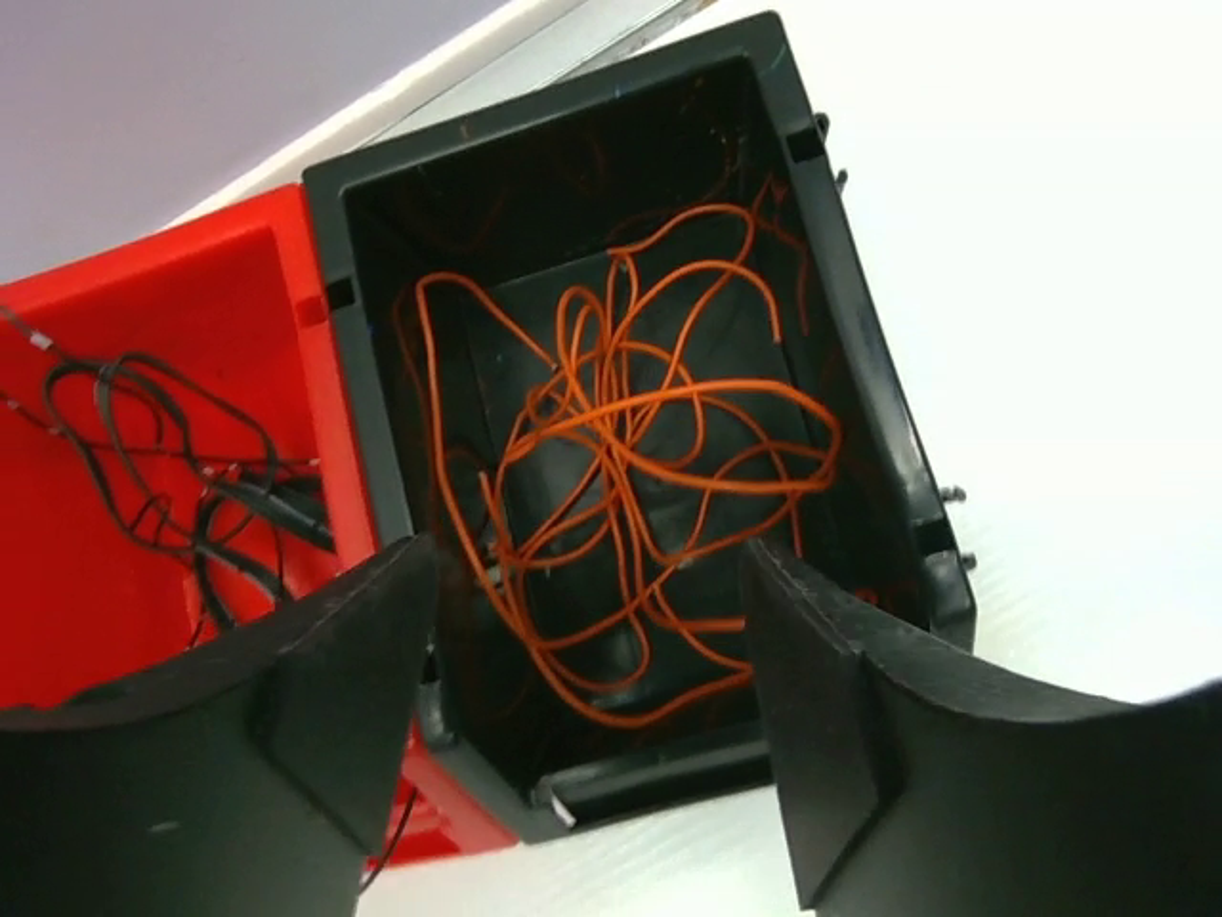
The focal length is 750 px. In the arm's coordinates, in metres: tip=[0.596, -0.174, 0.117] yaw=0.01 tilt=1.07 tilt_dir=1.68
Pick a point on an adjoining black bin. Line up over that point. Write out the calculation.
Adjoining black bin: at (510, 195)
Going straight down, the gripper lands at: (642, 566)
Offset right in the picture ≈ -0.026 m
Offset up in the picture ≈ 0.093 m
Picture right, in the arm's axes = (cos(yaw), sin(yaw)) = (cos(0.01), sin(0.01)) = (1.000, 0.010)
Picture up, in the arm's axes = (-sin(yaw), cos(yaw)) = (-0.010, 1.000)
Move = offset right × picture right + offset up × picture up = -0.026 × (1.000, 0.010) + 0.093 × (-0.010, 1.000) = (-0.027, 0.093) m
New position = tip + move = (0.596, -0.174) + (-0.027, 0.093) = (0.569, -0.081) m
Length of the move = √((-0.027)² + 0.093²) = 0.097 m
Lined up before moving (within 0.02 m)? 0.097 ≥ 0.02, so no
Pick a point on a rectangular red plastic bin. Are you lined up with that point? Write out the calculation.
Rectangular red plastic bin: at (218, 295)
Going straight down, the gripper lands at: (642, 566)
Offset right in the picture ≈ -0.107 m
Offset up in the picture ≈ 0.071 m
Picture right, in the arm's axes = (cos(yaw), sin(yaw)) = (cos(0.01), sin(0.01)) = (1.000, 0.010)
Picture up, in the arm's axes = (-sin(yaw), cos(yaw)) = (-0.010, 1.000)
Move = offset right × picture right + offset up × picture up = -0.107 × (1.000, 0.010) + 0.071 × (-0.010, 1.000) = (-0.108, 0.070) m
New position = tip + move = (0.596, -0.174) + (-0.108, 0.070) = (0.488, -0.104) m
Length of the move = √((-0.108)² + 0.070²) = 0.129 m
Lined up (within 0.02 m)? 0.129 ≥ 0.02, so no
